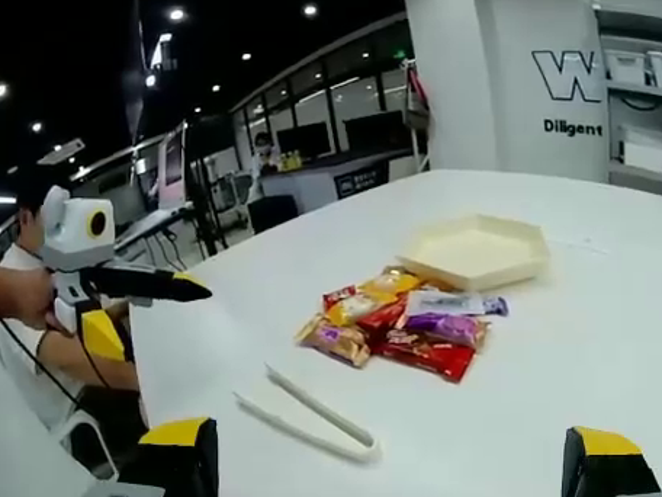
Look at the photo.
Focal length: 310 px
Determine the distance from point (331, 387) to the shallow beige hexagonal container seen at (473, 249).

About 1.0 ft apart.

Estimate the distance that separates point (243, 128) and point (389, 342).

Close to 19.7 ft.

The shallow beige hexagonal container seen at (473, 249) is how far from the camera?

Estimated at 1.4 ft.

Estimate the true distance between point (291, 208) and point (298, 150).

The distance is about 2.0 ft.

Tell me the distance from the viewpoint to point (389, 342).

The camera is 0.9 ft from point (389, 342).

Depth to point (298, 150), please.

9.6 ft from the camera.

